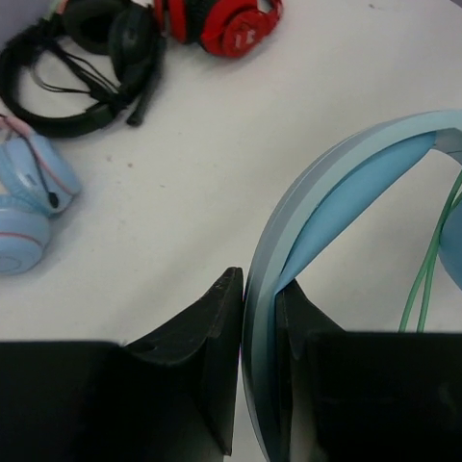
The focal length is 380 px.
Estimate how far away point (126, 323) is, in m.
0.375
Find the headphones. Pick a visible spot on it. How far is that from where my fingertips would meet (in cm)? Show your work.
Where the fingertips would meet: at (258, 277), depth ≈ 14.9 cm
Headphones: at (6, 228), depth ≈ 32.7 cm
Forward = object depth - fingertip depth = 32.7 - 14.9 = 17.8 cm
Right of the fingertips ≈ -22.9 cm
Down from the fingertips ≈ -2.3 cm
Total distance = √(forward² + right² + down²) = √(17.8² + (-22.9)² + (-2.3)²) = 29.1 cm
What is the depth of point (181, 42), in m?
0.485
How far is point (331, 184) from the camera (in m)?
0.123
